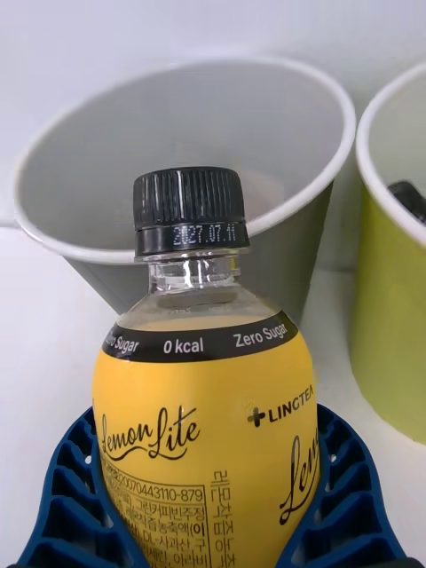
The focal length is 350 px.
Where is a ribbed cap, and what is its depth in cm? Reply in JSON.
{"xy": [170, 225], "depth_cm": 9.2}
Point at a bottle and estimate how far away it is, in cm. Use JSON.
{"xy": [206, 417], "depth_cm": 7.7}
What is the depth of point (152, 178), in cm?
9.5
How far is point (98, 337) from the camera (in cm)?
41.1
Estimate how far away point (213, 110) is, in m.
0.271
